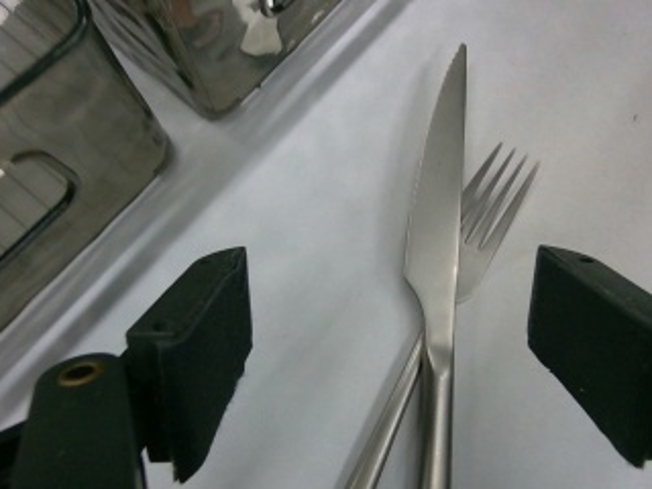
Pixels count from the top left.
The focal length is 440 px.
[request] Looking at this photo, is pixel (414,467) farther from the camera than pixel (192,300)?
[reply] Yep
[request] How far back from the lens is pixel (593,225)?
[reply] 17.8 cm
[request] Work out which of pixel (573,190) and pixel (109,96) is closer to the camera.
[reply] Pixel (109,96)
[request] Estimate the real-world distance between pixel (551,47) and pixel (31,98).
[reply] 20.1 cm
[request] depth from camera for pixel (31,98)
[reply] 10.7 cm
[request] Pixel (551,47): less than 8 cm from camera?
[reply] Nope
